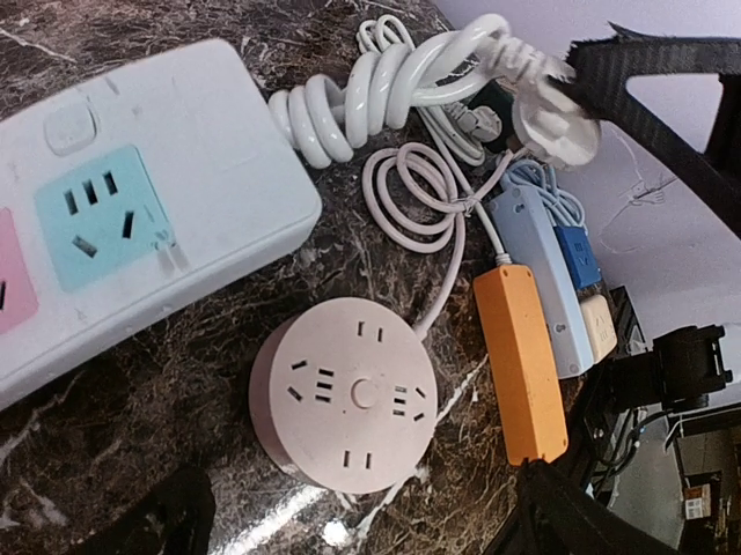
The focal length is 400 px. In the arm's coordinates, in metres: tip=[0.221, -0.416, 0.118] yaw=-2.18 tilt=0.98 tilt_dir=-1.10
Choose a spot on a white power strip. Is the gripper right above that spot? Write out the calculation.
White power strip: pixel (153, 182)
Where the gripper would land: (244, 464)
Offset right in the picture ≈ -0.064 m
Offset up in the picture ≈ 0.074 m
Picture right, in the arm's axes = (cos(yaw), sin(yaw)) = (cos(-2.18), sin(-2.18)) = (-0.572, -0.820)
Picture up, in the arm's axes = (-sin(yaw), cos(yaw)) = (0.820, -0.572)
Move = offset right * picture right + offset up * picture up = -0.064 * (-0.572, -0.820) + 0.074 * (0.820, -0.572) = (0.097, 0.010) m
Target = tip + move = (0.221, -0.416) + (0.097, 0.010) = (0.318, -0.406) m
Distance to move = sqrt(0.097^2 + 0.010^2) = 0.098 m
Lined up (within 0.02 m)? 0.098 >= 0.02, so no
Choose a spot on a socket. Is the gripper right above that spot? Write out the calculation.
Socket: pixel (343, 390)
Where the gripper would land: (244, 464)
Offset right in the picture ≈ 0.037 m
Offset up in the picture ≈ 0.037 m
Picture right, in the arm's axes = (cos(yaw), sin(yaw)) = (cos(-2.18), sin(-2.18)) = (-0.572, -0.820)
Picture up, in the arm's axes = (-sin(yaw), cos(yaw)) = (0.820, -0.572)
Move = offset right * picture right + offset up * picture up = 0.037 * (-0.572, -0.820) + 0.037 * (0.820, -0.572) = (0.009, -0.052) m
Target = tip + move = (0.221, -0.416) + (0.009, -0.052) = (0.230, -0.468) m
Distance to move = sqrt(0.009^2 + (-0.052)^2) = 0.053 m
Lined up (within 0.02 m)? 0.053 >= 0.02, so no
